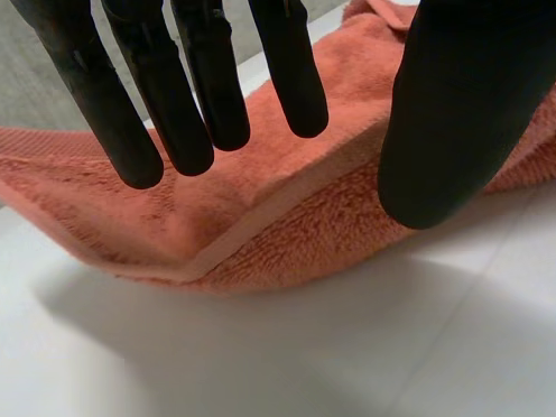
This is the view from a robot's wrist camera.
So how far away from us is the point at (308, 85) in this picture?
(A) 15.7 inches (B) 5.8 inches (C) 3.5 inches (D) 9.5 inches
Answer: (B)
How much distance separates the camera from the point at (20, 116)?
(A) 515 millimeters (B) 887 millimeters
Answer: (A)
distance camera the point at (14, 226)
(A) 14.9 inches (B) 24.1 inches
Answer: (A)
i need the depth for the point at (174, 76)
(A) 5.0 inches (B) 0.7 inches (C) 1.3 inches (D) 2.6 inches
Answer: (A)
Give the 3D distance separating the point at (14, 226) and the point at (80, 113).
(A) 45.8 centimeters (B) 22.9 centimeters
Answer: (B)
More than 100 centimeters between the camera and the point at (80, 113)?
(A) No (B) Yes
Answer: (A)
